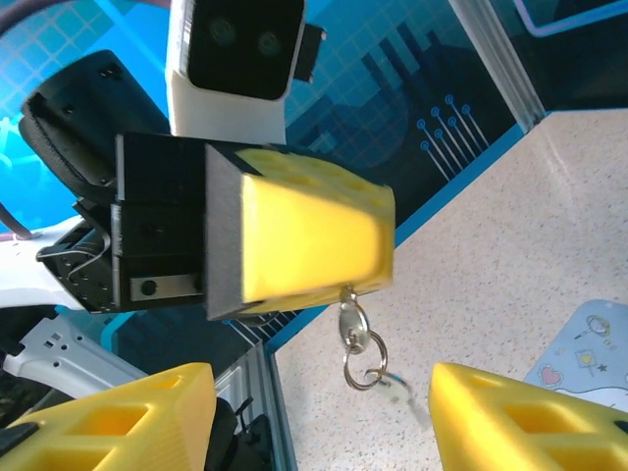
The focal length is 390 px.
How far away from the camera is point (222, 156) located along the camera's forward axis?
11.6cm

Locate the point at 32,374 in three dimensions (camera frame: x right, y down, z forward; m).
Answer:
(-0.287, 0.137, 0.386)

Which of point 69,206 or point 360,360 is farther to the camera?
point 69,206

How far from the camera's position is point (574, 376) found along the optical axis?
27.8 cm

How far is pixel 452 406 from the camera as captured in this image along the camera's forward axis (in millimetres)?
78

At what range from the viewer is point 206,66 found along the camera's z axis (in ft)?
0.46

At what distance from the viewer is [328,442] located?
487 mm

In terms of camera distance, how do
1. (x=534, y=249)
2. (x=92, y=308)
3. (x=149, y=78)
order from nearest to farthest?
(x=92, y=308), (x=534, y=249), (x=149, y=78)

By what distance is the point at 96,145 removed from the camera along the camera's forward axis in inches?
7.51

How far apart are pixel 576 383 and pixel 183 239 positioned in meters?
0.29

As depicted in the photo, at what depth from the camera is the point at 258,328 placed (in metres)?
0.81

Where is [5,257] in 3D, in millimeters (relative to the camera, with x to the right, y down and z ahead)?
(-238, 14, 291)

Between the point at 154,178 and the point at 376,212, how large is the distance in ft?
0.27

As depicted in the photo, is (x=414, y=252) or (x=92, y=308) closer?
(x=92, y=308)

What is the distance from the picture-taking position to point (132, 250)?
136 millimetres

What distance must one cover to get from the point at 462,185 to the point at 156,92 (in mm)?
586

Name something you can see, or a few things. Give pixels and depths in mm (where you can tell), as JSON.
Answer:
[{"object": "split ring", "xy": [364, 365]}, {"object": "key", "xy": [352, 326], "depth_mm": 104}, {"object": "tin box", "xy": [590, 343], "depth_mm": 288}]

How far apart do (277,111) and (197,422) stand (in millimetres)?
122
